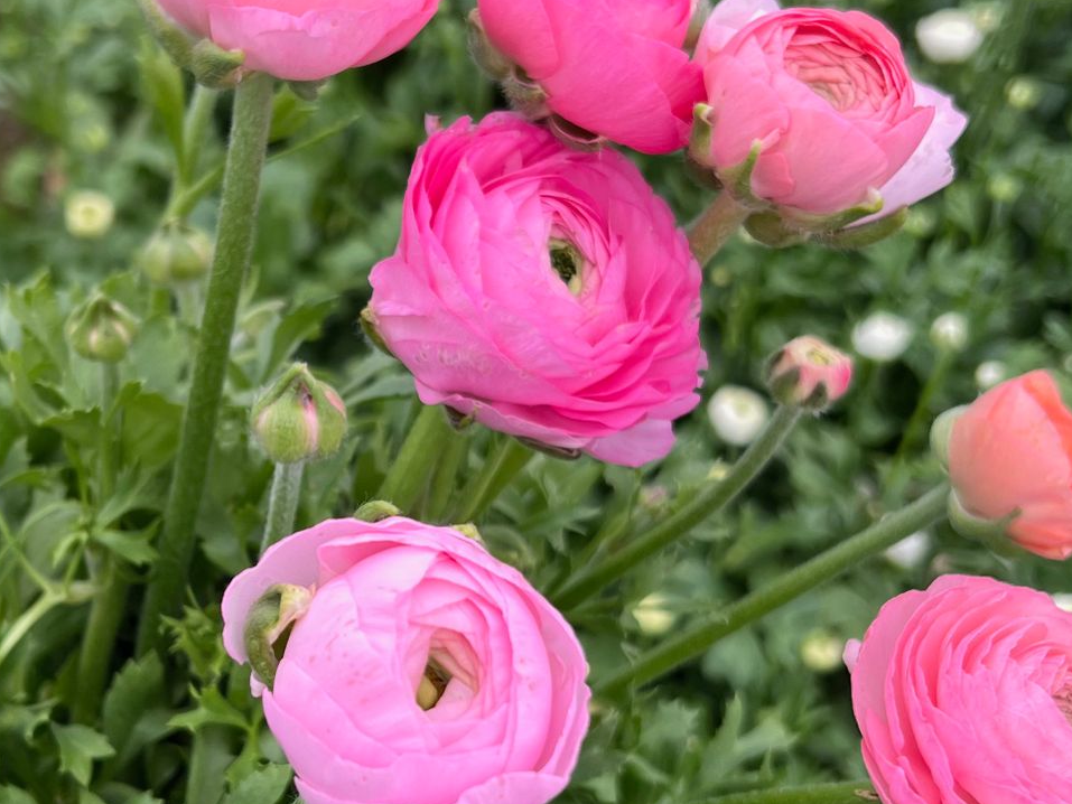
Of the green flower stem seen at (x=210, y=356) and the magenta ranunculus flower seen at (x=1036, y=764), which one is farther from the camera?
Answer:
green flower stem
The point at (x=342, y=719) — depth? In inches, please.
Answer:
14.5
What's the camera's distance to the point at (x=362, y=757)? In inches, please.
Answer:
14.4
Measure how far the green flower stem seen at (x=210, y=356) and the magenta ranunculus flower seen at (x=1036, y=764) are from each other. In inches, please.
Answer:
9.4
From this vantage point, how far off is the point at (x=737, y=65)? In inches, please.
Answer:
16.6
How far away from the viewer does the point at (x=677, y=121) sit? In inches, please.
Answer:
17.4
Next, the distance between the point at (x=737, y=65) and the point at (x=362, y=757). In inches, please.
Answer:
7.1
